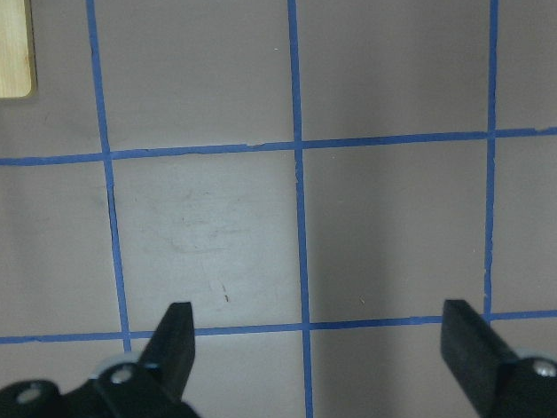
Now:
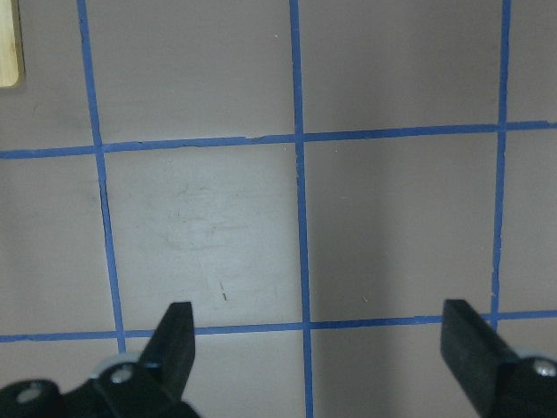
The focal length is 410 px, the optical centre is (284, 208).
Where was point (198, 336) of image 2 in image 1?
[200, 337]
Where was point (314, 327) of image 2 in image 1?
[313, 328]
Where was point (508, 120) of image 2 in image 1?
[497, 127]
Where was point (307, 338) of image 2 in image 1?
[306, 339]
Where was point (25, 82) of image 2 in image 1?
[37, 93]
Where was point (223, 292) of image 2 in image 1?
[226, 294]
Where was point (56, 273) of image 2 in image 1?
[64, 276]
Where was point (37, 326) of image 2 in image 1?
[45, 327]
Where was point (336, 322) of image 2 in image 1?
[335, 323]
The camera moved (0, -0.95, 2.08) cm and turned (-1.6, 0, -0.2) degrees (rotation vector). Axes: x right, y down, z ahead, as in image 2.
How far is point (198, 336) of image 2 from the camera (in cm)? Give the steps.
In image 1: (200, 337)
Lens distortion: small
Without the rotation = (200, 337) rotated by (1.6, 0, 0.2) degrees = (200, 324)
Shift in y = 324 − 336 = -12 px
Pixels from centre = 324 − 208 = 116 px
Depth = (focal length × move down − pixels from centre × move ahead) ÷ shift = (410 × (-0.95) − 116 × 2.08) ÷ (-12) = (-389.5 − 241.28) ÷ (-12) = -630.78 ÷ (-12) = 52.6 cm
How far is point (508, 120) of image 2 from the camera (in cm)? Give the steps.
In image 1: (497, 127)
Lens distortion: small
Without the rotation = (497, 127) rotated by (1.6, 0, 0.2) degrees = (499, 116)
Shift in x = 499 − 508 = -9 px, too small to triangulate
Estimated depth ≈ 48.8 cm
